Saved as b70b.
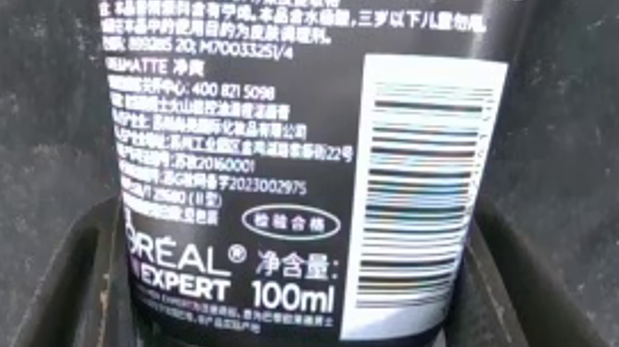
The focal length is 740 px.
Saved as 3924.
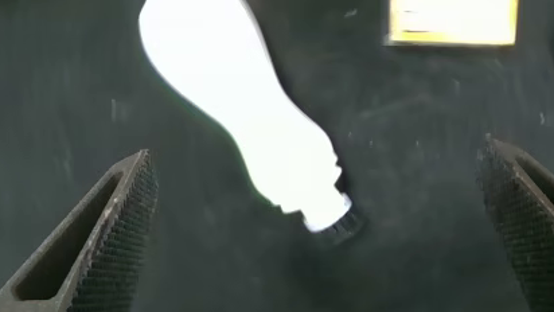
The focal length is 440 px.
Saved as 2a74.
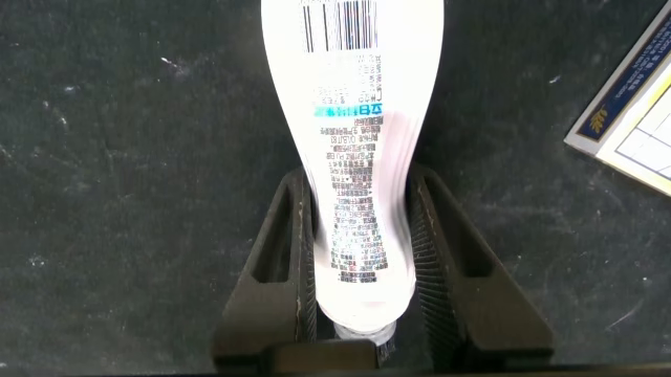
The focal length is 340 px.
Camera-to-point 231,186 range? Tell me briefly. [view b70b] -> Looking through the camera, point 231,186 is about 0.088 metres away.
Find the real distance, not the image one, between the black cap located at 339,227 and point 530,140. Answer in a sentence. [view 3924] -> The real-world distance between the black cap located at 339,227 and point 530,140 is approximately 0.118 metres.
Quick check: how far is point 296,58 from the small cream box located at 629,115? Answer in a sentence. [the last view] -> A string stretched from point 296,58 to the small cream box located at 629,115 would measure 0.114 metres.
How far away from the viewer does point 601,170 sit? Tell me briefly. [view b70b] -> Point 601,170 sits 0.125 metres from the camera.
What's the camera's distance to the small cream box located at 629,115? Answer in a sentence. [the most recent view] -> The estimated depth of the small cream box located at 629,115 from the camera is 0.114 metres.
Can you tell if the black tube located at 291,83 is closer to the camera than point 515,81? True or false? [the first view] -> True.
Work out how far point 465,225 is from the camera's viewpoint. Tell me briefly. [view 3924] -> Point 465,225 sits 0.237 metres from the camera.
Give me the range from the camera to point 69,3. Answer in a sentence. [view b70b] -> Seen from the camera, point 69,3 lies at a depth of 0.115 metres.
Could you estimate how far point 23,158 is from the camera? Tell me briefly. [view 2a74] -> The distance between the lens and point 23,158 is 0.118 metres.
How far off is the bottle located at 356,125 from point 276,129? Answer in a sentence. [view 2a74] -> distance from point 276,129 to the bottle located at 356,125 is roughly 0.036 metres
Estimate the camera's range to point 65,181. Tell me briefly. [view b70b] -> The distance from the camera to point 65,181 is 0.129 metres.
